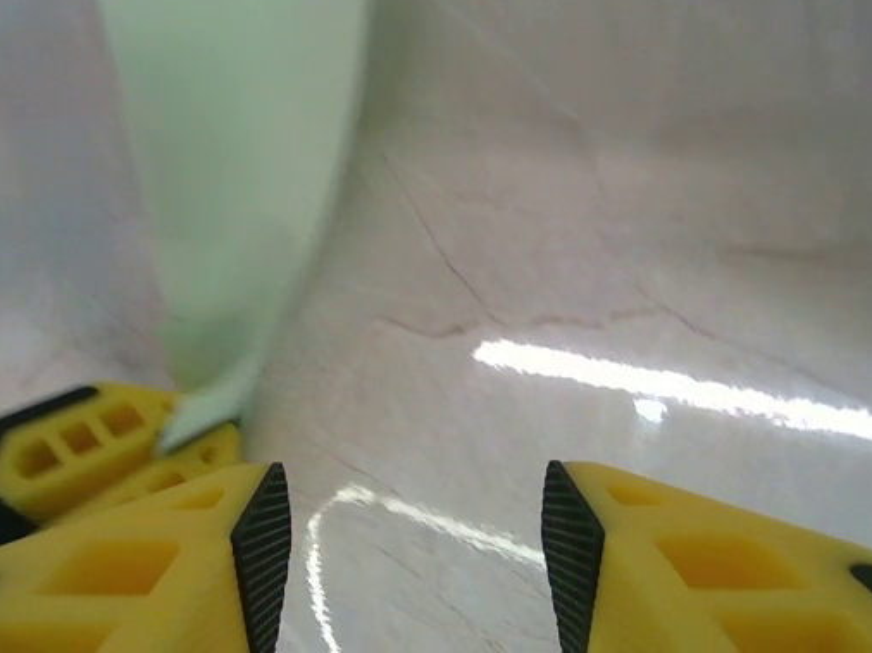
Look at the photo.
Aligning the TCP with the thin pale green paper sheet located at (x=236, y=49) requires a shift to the left.
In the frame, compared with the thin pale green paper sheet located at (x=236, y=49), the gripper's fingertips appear lower.
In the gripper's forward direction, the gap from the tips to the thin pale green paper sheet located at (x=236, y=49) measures 3.8 inches.
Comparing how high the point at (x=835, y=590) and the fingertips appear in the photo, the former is lower.
